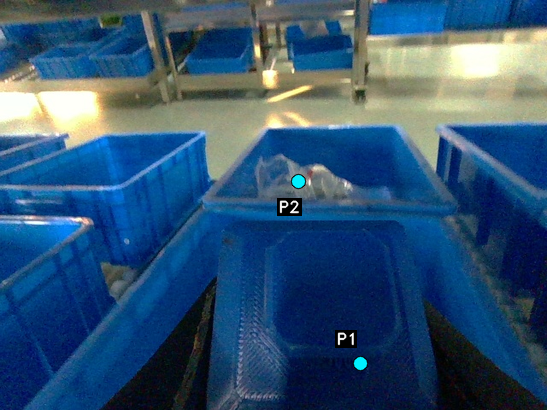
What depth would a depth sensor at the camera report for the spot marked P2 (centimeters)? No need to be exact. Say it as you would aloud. sixty-eight centimetres
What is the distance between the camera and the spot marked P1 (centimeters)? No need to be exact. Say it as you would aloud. seven centimetres
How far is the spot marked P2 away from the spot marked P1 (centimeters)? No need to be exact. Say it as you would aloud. sixty-two centimetres
